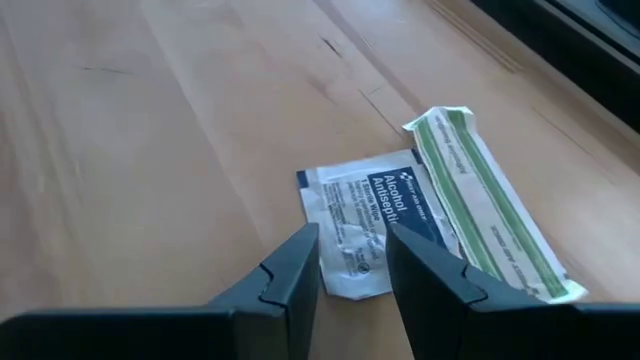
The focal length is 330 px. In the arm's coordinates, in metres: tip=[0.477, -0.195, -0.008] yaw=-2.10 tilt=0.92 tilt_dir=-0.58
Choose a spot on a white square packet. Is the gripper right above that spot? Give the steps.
White square packet: at (365, 222)
Going straight down, the gripper lands at: (352, 249)
Offset right in the picture: about 0.006 m
Offset up in the picture: about 0.010 m
Picture right, in the arm's axes = (cos(yaw), sin(yaw)) = (cos(-2.10), sin(-2.10)) = (-0.505, -0.863)
Picture up, in the arm's axes = (-sin(yaw), cos(yaw)) = (0.863, -0.505)
Move = offset right * picture right + offset up * picture up = 0.006 * (-0.505, -0.863) + 0.010 * (0.863, -0.505) = (0.006, -0.010) m
Target = tip + move = (0.477, -0.195) + (0.006, -0.010) = (0.483, -0.205) m
Length of the move = sqrt(0.006^2 + (-0.010)^2) = 0.012 m
Lined up (within 0.02 m)? 0.012 < 0.02, so yes
